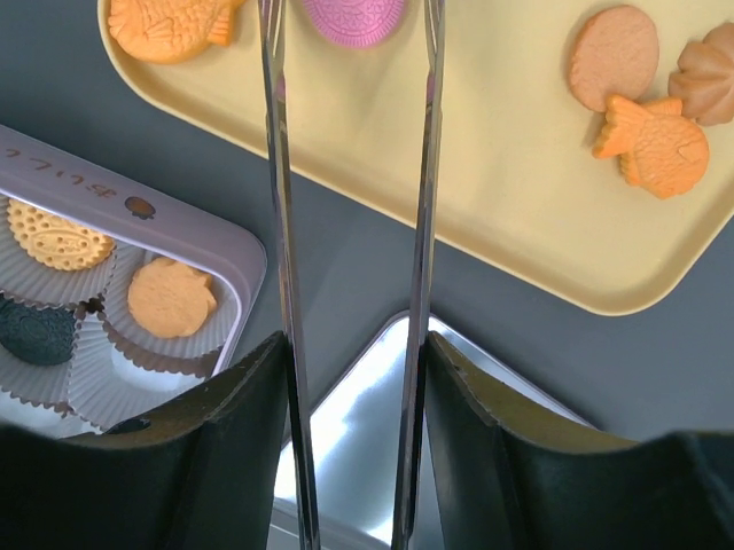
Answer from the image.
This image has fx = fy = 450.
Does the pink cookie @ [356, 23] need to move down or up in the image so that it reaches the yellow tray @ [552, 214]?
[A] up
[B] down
B
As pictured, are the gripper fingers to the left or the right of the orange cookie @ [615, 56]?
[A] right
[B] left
B
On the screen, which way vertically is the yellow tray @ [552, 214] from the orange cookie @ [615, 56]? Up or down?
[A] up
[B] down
B
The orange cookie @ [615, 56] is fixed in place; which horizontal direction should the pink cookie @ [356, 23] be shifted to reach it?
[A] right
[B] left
A
